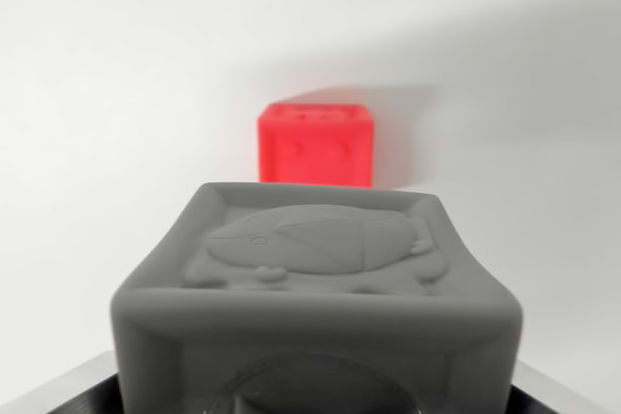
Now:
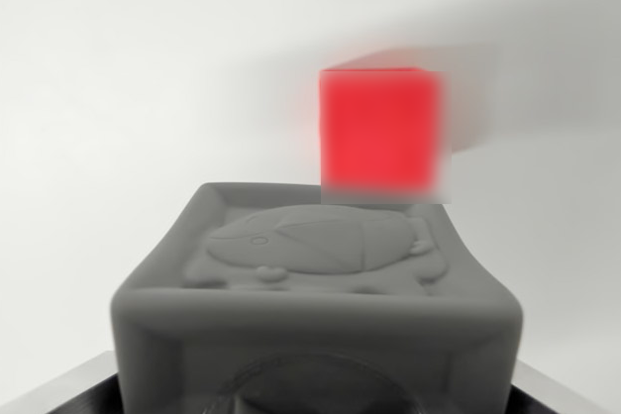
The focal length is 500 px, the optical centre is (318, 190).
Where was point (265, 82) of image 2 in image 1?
[212, 114]
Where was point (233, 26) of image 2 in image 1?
[180, 58]
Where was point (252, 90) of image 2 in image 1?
[198, 121]
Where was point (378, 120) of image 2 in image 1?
[313, 161]
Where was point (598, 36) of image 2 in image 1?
[540, 81]
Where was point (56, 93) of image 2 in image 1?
[2, 118]
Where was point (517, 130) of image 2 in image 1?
[460, 169]
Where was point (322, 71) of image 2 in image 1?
[268, 105]
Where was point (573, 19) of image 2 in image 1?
[516, 63]
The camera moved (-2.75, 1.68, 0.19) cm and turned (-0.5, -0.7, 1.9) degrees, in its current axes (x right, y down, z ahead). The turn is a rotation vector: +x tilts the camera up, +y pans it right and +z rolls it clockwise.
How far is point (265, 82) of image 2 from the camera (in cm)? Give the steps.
Match in image 1: (212, 114)
Lens distortion: small
Without the rotation = (212, 114) rotated by (0.5, 0.7, -1.9) degrees = (216, 113)
Shift in x = 216 - 265 = -49 px
Pixels from centre = 216 - 318 = -102 px
Depth = (focal length * move right - pixels from centre * move ahead) / shift = (500 * (-2.75) - (-102) * 0.19) / (-49) = (-1375 - (-19.38)) / (-49) = -1355.62 / (-49) = 27.7 cm
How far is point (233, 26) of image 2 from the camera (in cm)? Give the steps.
Match in image 1: (180, 58)
Lens distortion: small
Without the rotation = (180, 58) rotated by (0.5, 0.7, -1.9) degrees = (182, 58)
Shift in x = 182 - 233 = -51 px
Pixels from centre = 182 - 318 = -136 px
Depth = (focal length * move right - pixels from centre * move ahead) / shift = (500 * (-2.75) - (-136) * 0.19) / (-51) = (-1375 - (-25.84)) / (-51) = -1349.16 / (-51) = 26.5 cm
